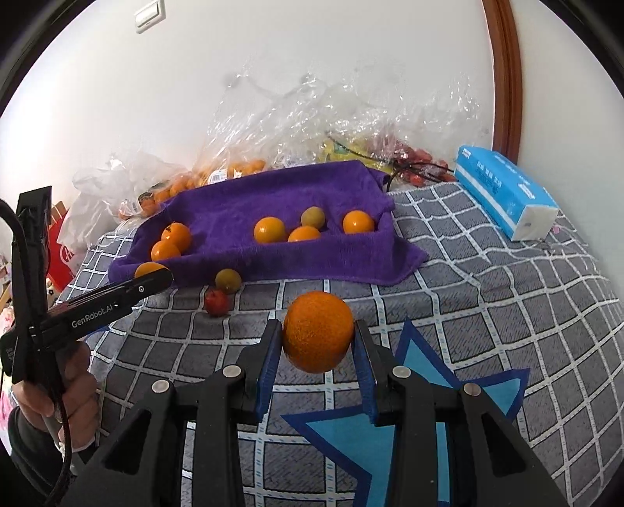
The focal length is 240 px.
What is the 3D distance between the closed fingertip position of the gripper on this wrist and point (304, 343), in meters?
0.03

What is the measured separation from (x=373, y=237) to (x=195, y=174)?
456 millimetres

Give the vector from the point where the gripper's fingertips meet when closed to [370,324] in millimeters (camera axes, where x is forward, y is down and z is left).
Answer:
(40, 7, -38)

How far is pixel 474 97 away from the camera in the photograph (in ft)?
1.18

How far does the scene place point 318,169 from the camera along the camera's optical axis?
359 millimetres

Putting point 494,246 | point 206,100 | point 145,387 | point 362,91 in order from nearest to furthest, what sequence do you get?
point 145,387
point 494,246
point 362,91
point 206,100

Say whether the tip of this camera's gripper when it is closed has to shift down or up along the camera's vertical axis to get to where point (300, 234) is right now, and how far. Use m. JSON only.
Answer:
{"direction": "up", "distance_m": 0.066}

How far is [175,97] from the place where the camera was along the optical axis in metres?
0.37

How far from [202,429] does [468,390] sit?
0.276ft

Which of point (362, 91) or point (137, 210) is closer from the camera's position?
point (362, 91)

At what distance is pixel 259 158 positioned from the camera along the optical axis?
0.43 meters

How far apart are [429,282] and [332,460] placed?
0.16 m

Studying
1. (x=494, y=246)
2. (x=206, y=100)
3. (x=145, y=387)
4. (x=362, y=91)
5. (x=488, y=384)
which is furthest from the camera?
(x=206, y=100)

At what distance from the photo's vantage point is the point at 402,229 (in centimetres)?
26.2

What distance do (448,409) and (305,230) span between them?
199 millimetres

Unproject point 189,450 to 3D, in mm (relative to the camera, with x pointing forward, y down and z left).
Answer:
(110, 126, 87)

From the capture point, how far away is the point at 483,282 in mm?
165

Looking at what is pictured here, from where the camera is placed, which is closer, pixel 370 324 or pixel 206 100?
pixel 370 324

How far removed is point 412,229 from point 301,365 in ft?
0.69

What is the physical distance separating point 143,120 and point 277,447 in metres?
0.68

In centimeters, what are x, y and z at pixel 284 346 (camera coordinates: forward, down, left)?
(11.0, 3.9, 1.5)

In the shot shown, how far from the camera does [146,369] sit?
6.33 inches

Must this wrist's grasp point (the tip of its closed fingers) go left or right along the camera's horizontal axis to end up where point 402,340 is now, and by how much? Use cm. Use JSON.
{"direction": "right", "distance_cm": 6.1}

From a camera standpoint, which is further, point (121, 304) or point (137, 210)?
point (137, 210)

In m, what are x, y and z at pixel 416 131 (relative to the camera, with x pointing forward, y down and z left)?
(0.360, -0.243, -0.181)

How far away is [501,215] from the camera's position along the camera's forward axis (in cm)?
22.5

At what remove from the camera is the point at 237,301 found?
8.61 inches
